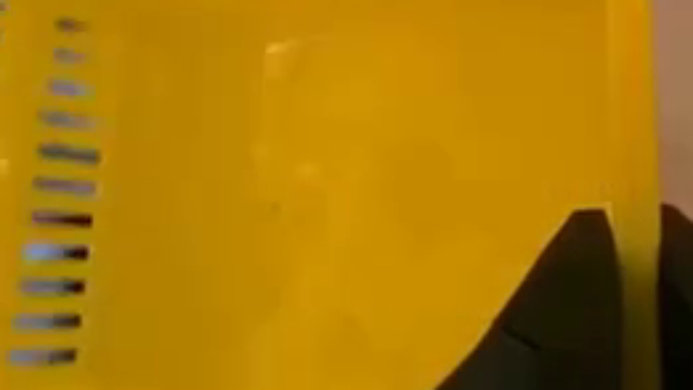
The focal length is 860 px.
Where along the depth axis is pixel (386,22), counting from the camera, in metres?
0.206 metres
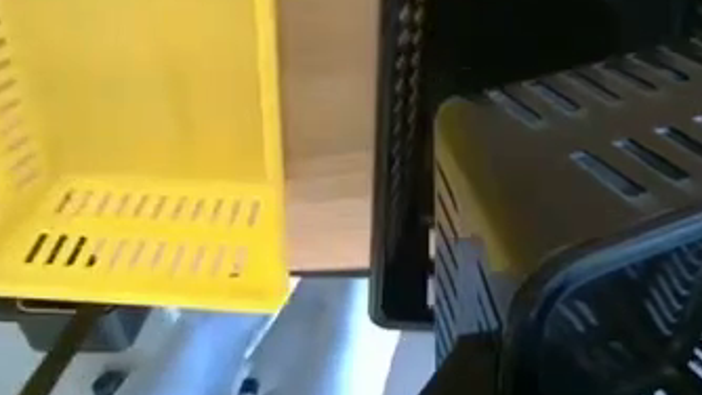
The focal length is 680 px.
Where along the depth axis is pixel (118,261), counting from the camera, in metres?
0.247 metres
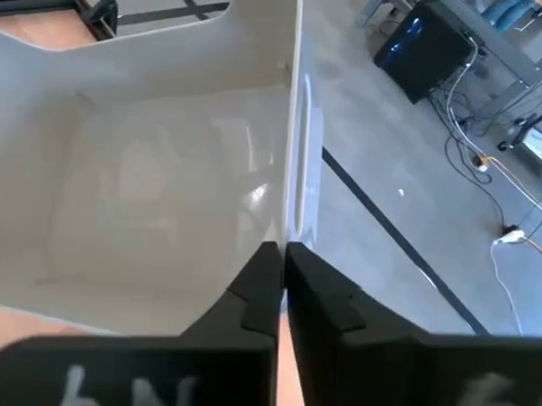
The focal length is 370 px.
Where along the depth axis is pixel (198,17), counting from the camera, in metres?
1.936 metres
